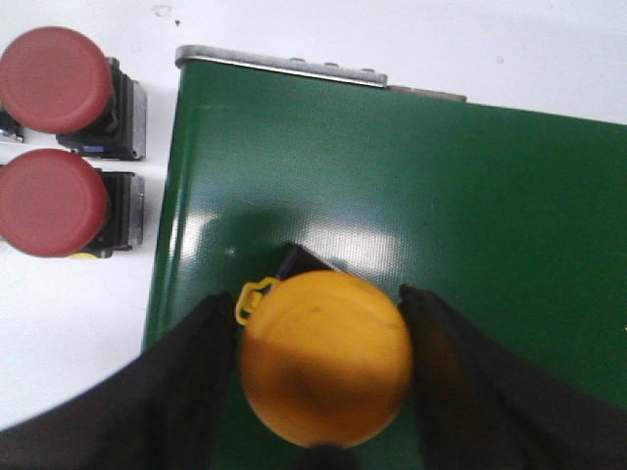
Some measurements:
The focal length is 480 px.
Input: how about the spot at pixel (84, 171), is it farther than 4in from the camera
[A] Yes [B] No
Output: [A] Yes
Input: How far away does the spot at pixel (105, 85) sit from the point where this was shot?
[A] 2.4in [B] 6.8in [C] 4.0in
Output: [B] 6.8in
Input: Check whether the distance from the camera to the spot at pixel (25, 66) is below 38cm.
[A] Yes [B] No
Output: [A] Yes
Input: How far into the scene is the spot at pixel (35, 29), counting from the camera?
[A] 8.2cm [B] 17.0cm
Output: [B] 17.0cm
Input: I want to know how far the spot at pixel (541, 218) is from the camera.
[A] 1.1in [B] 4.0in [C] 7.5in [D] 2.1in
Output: [C] 7.5in
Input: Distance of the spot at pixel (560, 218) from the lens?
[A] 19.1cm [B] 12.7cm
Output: [A] 19.1cm
